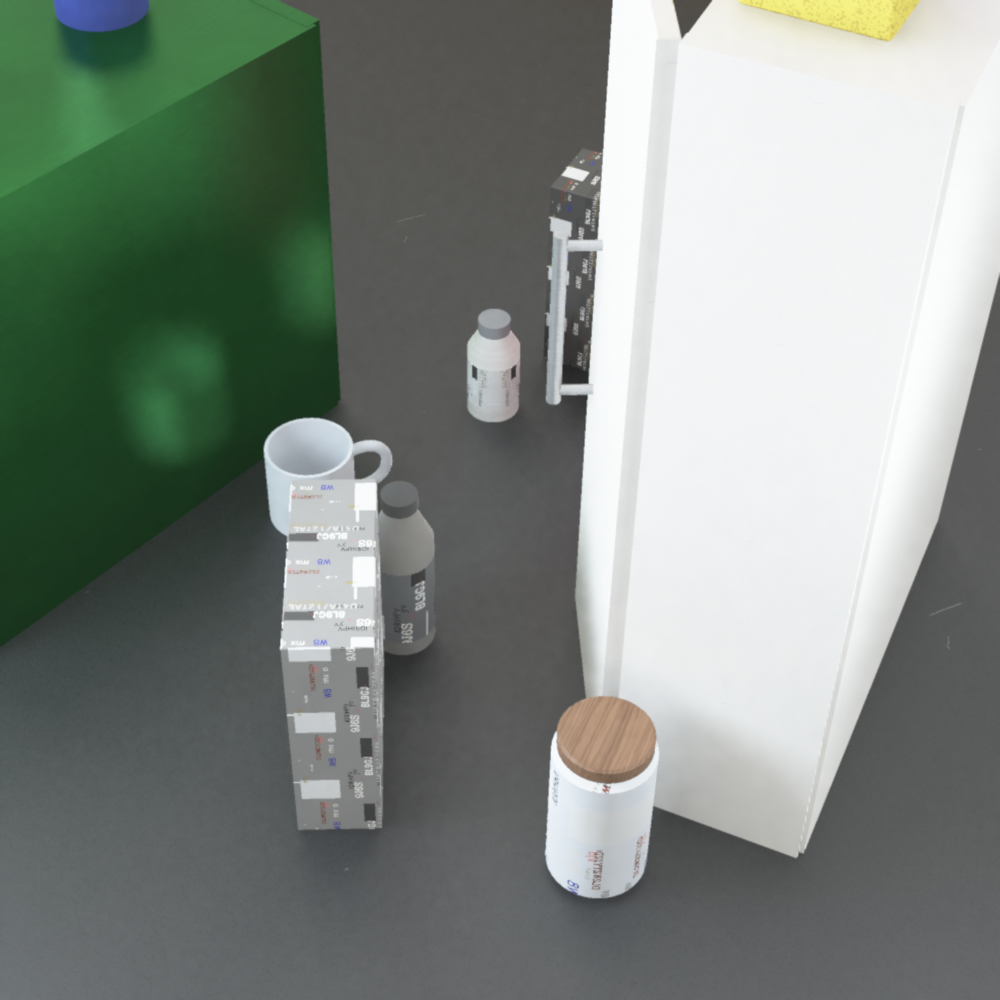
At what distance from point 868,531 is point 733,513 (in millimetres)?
89

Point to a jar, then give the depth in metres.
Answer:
[601,796], 1.309 metres

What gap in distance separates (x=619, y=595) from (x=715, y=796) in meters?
0.200

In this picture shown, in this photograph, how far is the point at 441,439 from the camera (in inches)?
69.63

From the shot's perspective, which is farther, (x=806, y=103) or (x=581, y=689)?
(x=581, y=689)

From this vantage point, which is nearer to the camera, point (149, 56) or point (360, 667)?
point (360, 667)

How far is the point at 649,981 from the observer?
1.351 meters

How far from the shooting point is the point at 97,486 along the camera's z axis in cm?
157.4

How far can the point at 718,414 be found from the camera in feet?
3.859

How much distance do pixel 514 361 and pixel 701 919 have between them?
0.584 metres

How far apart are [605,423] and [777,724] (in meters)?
0.248

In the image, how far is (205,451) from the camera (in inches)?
65.75

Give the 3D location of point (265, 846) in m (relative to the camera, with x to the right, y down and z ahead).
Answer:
(-0.179, 0.265, 1.430)

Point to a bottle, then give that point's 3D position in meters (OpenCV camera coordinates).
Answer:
(405, 571), at (-0.076, 0.057, 1.503)

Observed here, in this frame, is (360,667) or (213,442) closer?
(360,667)

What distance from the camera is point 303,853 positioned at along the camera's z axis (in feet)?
4.679

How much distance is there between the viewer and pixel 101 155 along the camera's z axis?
139.8cm

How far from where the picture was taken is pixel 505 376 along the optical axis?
1.751m

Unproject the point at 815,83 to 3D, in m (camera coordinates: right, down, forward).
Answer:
(0.168, -0.222, 0.998)
